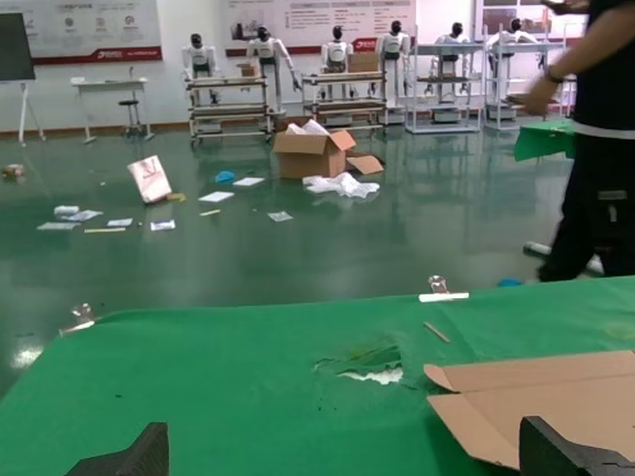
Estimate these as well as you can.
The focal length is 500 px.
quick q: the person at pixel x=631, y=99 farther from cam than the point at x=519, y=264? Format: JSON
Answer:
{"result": false}
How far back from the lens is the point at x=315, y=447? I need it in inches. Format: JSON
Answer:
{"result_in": 19.0}
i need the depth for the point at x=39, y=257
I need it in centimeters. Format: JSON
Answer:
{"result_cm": 322.8}
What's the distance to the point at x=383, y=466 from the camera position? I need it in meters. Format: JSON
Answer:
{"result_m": 0.457}
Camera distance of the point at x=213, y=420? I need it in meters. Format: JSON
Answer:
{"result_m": 0.526}
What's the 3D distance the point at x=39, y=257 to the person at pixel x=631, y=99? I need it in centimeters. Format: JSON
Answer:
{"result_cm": 328.7}
